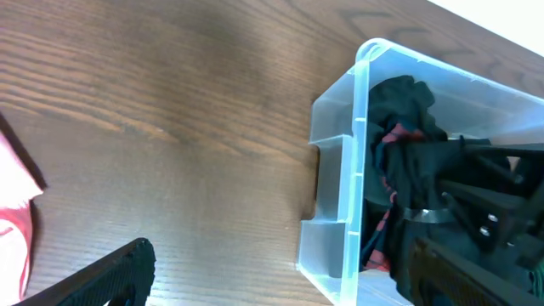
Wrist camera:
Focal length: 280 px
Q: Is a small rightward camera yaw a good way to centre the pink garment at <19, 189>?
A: No.
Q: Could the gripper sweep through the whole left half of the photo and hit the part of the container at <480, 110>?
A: No.
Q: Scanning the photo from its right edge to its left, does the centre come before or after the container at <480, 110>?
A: After.
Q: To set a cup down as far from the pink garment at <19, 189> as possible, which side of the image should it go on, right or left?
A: Right.
